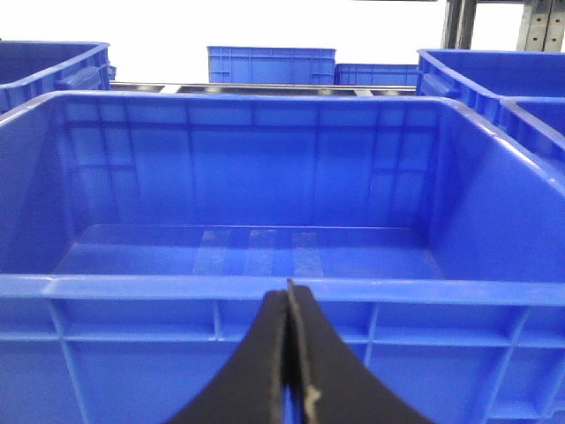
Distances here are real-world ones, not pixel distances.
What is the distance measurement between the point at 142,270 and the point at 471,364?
336 mm

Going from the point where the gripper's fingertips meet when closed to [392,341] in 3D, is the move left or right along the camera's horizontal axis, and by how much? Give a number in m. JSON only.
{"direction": "right", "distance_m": 0.048}

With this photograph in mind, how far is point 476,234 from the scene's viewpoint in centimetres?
38.0

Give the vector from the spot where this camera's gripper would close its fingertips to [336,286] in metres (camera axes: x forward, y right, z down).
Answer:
(0.072, 0.022, 0.005)

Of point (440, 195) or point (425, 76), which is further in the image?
point (425, 76)

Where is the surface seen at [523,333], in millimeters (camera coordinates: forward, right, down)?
(197, 110, 59)

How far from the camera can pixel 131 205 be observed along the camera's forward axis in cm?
50.9

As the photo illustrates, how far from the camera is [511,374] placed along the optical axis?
0.695ft

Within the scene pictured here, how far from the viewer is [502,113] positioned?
18.07 inches

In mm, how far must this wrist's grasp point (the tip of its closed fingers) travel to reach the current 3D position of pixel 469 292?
104

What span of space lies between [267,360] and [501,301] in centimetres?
14.1

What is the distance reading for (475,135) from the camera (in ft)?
1.267

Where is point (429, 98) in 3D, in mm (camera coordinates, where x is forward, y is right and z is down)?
(459, 157, -109)

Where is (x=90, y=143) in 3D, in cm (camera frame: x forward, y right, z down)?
(47.5, -20.5, -6.3)

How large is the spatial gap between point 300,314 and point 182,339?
0.384ft

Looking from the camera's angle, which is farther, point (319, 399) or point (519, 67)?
point (519, 67)

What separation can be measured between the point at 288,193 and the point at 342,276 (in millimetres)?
117

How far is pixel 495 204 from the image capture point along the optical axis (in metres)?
0.349

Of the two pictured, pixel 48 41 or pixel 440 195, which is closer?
pixel 440 195

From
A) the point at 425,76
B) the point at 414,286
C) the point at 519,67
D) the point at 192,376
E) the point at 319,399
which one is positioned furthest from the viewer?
the point at 519,67

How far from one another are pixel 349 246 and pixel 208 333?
12.54 inches

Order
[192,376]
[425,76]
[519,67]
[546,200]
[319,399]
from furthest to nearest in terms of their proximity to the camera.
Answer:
[519,67], [425,76], [546,200], [192,376], [319,399]

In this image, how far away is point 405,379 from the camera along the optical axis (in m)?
0.215

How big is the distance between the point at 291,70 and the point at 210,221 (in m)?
1.085

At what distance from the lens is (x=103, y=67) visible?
71.3 cm

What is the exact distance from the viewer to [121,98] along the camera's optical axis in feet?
1.483

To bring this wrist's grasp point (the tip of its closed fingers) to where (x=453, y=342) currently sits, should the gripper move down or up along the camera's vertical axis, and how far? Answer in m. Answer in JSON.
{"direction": "down", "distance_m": 0.031}
